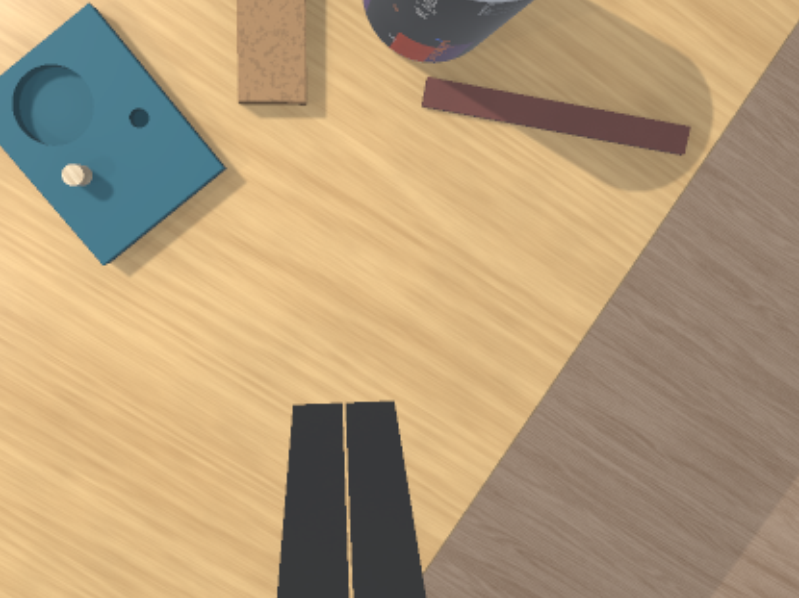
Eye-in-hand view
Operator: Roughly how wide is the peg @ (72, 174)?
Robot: 0.9 cm
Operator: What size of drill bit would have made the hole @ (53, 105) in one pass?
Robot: 3.6 cm
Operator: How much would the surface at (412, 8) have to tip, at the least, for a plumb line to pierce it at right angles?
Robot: 90°
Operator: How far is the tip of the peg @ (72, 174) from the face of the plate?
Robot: 1.3 cm
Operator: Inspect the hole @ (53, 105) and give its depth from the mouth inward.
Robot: 0.8 cm
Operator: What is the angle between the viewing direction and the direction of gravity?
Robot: 12°
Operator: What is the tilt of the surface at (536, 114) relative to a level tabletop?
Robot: 1°
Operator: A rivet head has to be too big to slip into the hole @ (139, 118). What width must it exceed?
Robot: 0.9 cm
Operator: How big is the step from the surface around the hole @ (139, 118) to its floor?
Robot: 0.8 cm
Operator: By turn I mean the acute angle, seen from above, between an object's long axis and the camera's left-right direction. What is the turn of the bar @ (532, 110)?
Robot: 11°
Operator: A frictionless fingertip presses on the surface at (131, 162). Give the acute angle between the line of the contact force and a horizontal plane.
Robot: 90°
